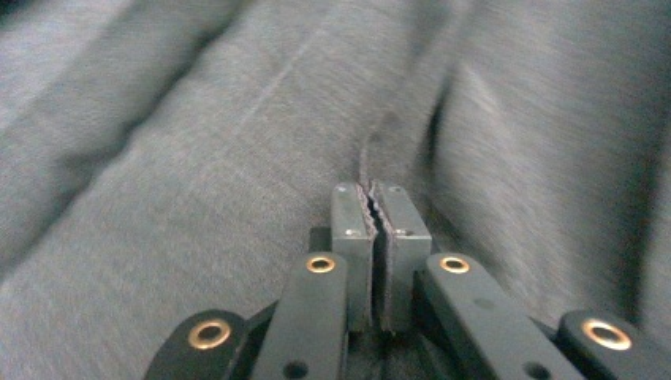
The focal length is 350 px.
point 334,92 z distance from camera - 6 in.
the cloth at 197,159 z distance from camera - 5 in.
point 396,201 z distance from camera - 4 in.
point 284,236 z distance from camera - 5 in.
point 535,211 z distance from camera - 4 in.
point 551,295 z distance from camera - 4 in.
